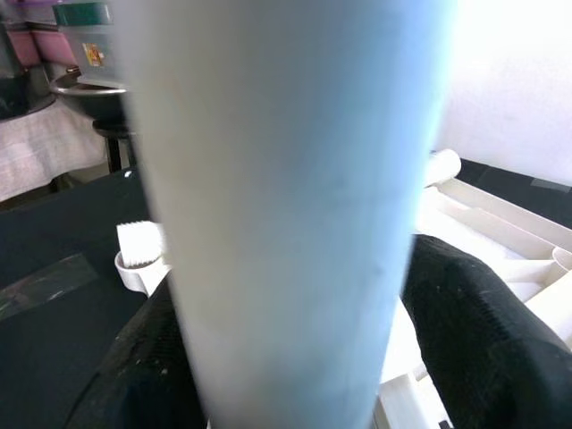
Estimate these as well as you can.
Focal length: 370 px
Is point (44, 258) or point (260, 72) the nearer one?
point (260, 72)
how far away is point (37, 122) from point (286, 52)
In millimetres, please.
1145 millimetres
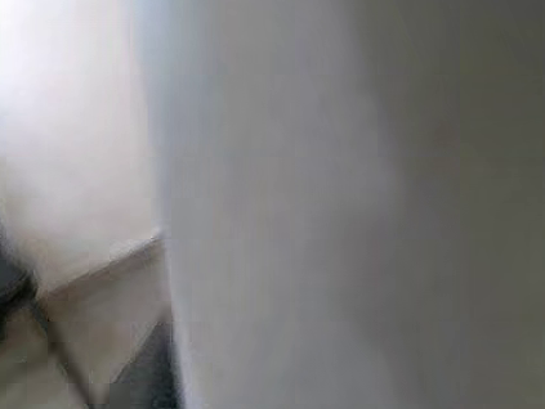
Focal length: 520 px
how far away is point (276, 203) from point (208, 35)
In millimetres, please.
17 millimetres
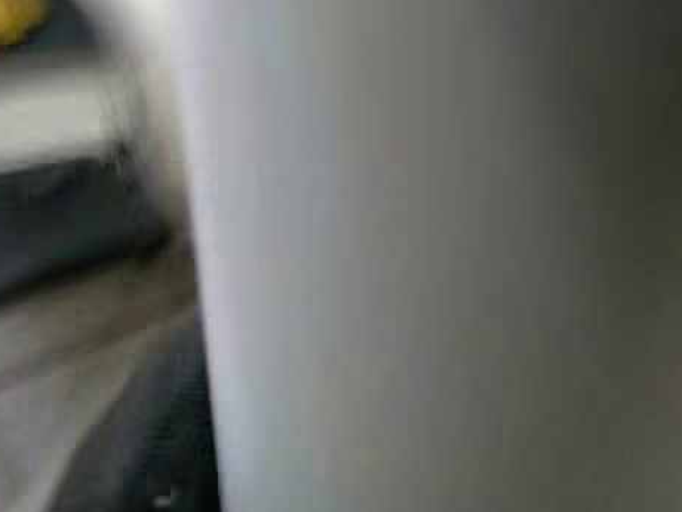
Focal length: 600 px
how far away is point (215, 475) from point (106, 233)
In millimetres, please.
849 millimetres
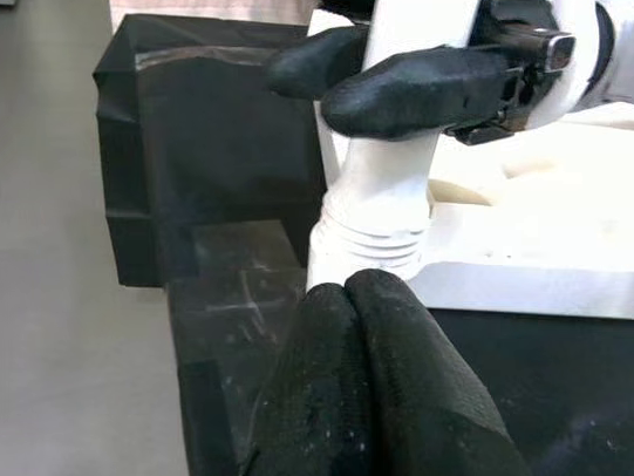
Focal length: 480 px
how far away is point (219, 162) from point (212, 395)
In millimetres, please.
183 millimetres
